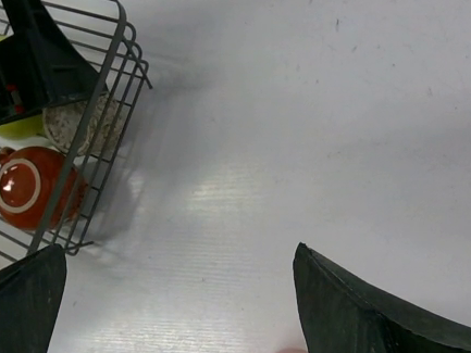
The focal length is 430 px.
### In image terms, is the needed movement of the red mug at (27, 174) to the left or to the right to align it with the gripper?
Right.

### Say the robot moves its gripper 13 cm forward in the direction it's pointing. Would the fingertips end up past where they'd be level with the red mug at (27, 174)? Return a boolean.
False

